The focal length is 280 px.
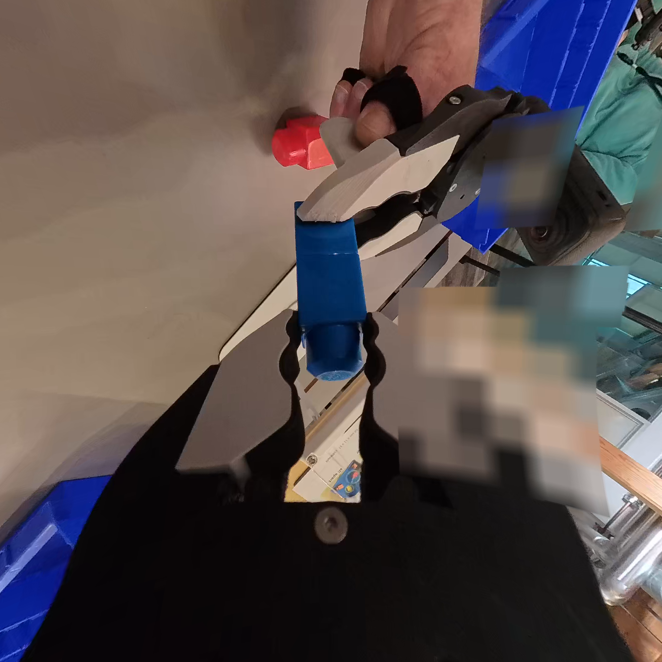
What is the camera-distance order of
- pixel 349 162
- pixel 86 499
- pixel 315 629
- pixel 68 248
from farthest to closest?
pixel 86 499, pixel 68 248, pixel 349 162, pixel 315 629

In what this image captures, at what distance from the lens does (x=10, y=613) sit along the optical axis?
0.342 m

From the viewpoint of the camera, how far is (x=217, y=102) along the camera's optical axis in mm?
204

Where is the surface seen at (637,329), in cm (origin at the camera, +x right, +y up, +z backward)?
(456.8, 1.8, -414.2)

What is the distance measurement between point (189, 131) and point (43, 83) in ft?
0.247

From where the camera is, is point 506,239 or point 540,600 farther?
point 506,239

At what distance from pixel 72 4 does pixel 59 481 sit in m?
0.420

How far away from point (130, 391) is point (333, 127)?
32.4 centimetres

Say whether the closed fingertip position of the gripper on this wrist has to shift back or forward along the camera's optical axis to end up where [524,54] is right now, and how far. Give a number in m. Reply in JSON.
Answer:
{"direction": "forward", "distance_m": 0.250}

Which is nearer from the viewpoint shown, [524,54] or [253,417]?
[253,417]

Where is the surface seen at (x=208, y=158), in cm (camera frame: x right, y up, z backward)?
(-9.8, 13.8, -22.2)

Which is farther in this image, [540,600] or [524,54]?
[524,54]

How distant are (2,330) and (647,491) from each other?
3232mm

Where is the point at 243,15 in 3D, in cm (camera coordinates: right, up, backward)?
(-5.8, 21.0, -18.5)

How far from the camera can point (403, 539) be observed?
0.049 metres

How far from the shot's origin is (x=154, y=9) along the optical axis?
15.9cm

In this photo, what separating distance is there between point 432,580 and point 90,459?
1.400 feet

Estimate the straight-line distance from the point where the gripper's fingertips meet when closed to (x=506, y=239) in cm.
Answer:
462.0

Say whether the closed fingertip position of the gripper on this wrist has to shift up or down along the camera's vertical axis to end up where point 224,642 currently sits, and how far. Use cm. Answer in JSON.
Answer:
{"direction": "down", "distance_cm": 5.0}

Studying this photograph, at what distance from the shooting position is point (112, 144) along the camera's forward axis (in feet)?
0.594

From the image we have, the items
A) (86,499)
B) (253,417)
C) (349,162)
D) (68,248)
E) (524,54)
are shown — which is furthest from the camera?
(524,54)

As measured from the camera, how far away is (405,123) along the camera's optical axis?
145mm

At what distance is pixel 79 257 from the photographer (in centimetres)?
20.6

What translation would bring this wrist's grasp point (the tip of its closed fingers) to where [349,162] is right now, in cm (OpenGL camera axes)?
(0.9, 7.5, 0.9)

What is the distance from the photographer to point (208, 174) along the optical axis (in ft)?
0.751

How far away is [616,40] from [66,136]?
0.603 meters

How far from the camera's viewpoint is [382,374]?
9.1cm
